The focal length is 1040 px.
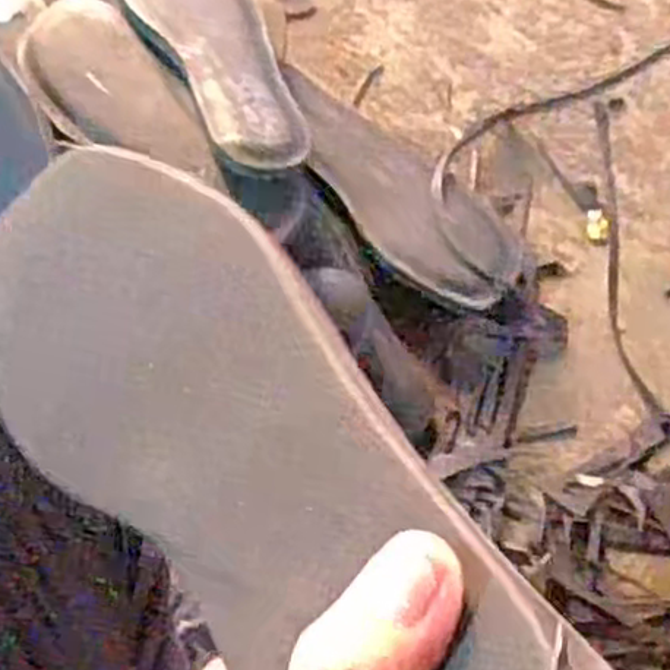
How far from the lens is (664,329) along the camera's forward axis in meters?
0.742

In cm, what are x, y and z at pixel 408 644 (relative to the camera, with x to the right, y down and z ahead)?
(1.4, 5.9, 19.4)

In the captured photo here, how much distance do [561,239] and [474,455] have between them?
0.595 feet

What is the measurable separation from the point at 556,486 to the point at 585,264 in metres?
0.171

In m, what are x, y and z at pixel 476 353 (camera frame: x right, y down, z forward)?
(0.094, 0.014, 0.703)

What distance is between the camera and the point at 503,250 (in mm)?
729

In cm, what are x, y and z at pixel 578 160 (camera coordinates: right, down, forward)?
(17.9, -12.5, 79.4)

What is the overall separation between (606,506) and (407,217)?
0.235 meters

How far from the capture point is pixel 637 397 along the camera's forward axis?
71.8 cm

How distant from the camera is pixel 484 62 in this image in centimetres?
82.6

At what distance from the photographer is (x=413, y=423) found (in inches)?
27.04

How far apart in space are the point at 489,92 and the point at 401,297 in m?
0.205

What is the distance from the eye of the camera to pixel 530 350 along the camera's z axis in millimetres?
717

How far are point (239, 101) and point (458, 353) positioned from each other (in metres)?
0.219

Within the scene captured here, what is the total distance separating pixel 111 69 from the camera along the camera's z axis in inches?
28.71

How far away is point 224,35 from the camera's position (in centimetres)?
74.3

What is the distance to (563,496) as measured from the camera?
2.248 feet
